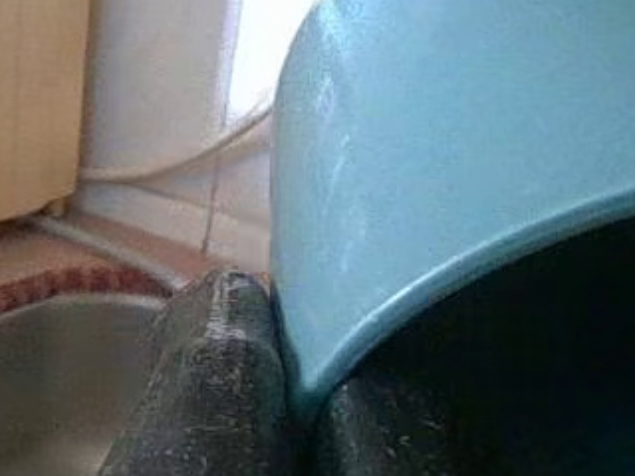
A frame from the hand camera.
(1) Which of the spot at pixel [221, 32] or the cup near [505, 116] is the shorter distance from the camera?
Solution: The cup near [505, 116].
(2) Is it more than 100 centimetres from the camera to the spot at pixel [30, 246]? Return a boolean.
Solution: False
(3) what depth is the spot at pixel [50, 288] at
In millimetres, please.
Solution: Roughly 530 millimetres.
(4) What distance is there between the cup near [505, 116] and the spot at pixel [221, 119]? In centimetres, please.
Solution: Roughly 55.5 centimetres.
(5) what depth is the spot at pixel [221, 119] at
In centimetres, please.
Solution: Roughly 60.7 centimetres.
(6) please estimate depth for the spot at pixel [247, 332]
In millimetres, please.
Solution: Roughly 66 millimetres.
